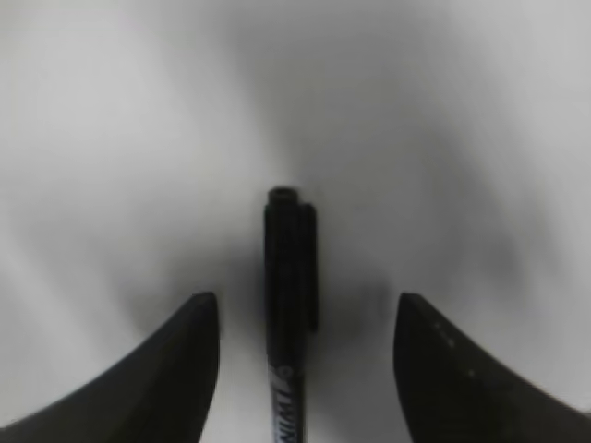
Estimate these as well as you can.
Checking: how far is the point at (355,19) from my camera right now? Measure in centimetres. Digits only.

10.3

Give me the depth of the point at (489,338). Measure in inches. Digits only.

5.3

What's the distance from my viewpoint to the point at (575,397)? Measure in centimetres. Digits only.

14.5

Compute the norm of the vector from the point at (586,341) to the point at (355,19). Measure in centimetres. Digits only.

11.6

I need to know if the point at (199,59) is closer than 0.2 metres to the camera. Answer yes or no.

Yes

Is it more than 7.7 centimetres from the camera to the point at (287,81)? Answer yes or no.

Yes

